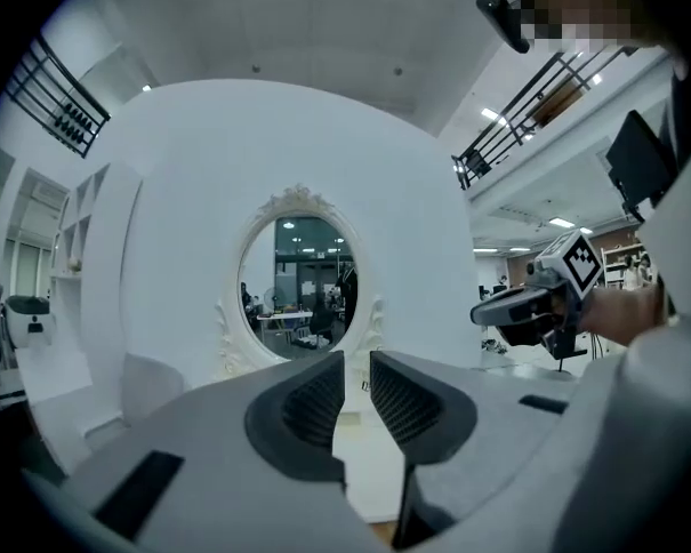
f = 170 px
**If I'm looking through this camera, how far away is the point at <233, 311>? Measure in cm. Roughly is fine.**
~56 cm

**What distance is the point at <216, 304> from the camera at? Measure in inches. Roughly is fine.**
~22 in

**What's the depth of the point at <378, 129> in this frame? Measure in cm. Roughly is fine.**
~74 cm

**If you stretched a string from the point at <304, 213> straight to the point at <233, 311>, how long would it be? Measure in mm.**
~456 mm

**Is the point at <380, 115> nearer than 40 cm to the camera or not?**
no

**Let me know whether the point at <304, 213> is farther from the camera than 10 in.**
yes

